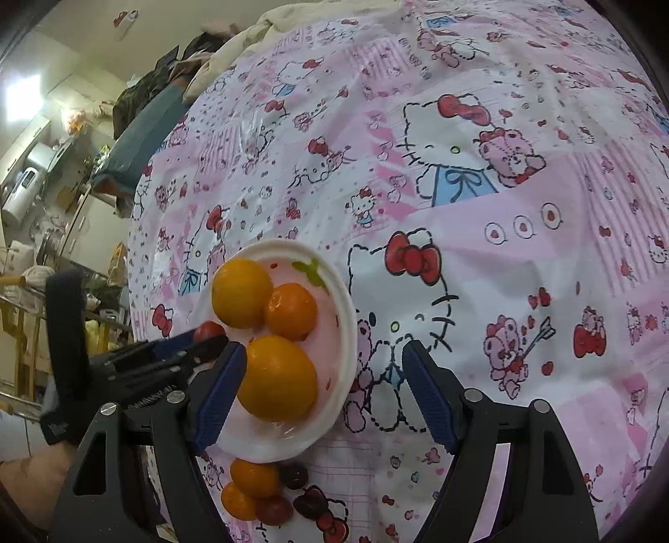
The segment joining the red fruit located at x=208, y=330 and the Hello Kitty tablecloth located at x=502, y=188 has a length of 26.7 cm.
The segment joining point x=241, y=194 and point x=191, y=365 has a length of 21.7 cm.
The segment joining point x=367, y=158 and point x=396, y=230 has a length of 9.2 cm.
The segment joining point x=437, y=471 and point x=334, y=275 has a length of 15.4 cm.
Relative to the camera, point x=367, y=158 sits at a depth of 22.5 cm.
